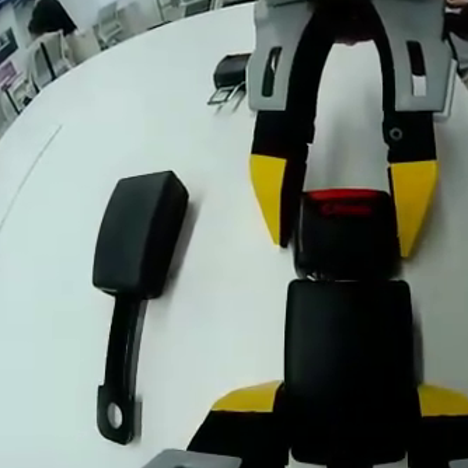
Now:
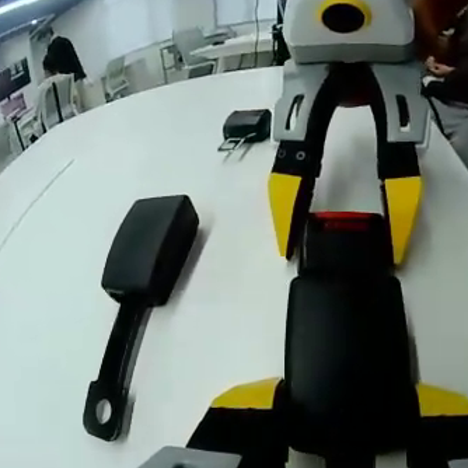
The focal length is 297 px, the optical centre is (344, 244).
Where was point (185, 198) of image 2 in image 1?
[170, 174]
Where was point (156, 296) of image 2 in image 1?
[149, 290]
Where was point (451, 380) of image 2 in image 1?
[454, 377]
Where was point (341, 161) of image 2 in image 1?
[343, 116]
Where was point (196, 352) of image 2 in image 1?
[195, 349]
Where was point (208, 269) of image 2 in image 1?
[200, 252]
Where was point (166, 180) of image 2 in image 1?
[154, 139]
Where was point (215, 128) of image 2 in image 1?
[205, 78]
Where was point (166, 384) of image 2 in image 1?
[169, 384]
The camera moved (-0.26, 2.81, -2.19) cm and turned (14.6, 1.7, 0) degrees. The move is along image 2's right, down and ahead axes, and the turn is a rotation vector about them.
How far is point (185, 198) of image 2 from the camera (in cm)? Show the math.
Match in image 1: (170, 174)
Lens distortion: too large to triangulate
Estimated depth ≈ 17.5 cm
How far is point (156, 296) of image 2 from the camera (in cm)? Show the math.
Match in image 1: (149, 290)
Lens distortion: too large to triangulate
Estimated depth ≈ 14.2 cm
